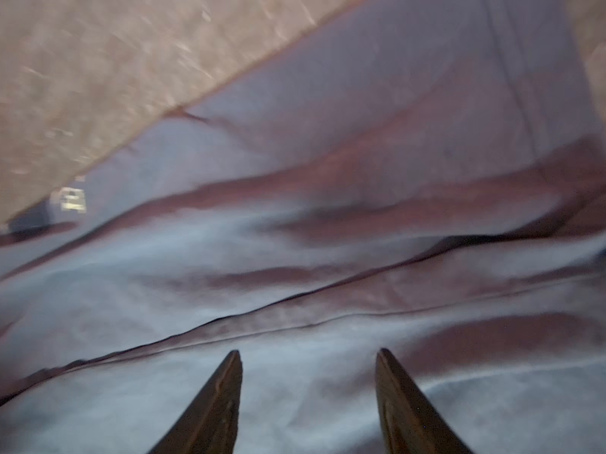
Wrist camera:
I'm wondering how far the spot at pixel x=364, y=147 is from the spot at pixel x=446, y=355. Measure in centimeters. 10.8 centimeters
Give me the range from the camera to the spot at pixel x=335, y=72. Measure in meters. 0.136 meters
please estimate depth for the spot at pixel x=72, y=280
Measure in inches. 7.6 inches
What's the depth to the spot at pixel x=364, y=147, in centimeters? 13.4 centimeters
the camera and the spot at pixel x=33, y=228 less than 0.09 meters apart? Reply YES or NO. NO
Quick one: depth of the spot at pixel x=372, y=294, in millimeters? 138 millimeters
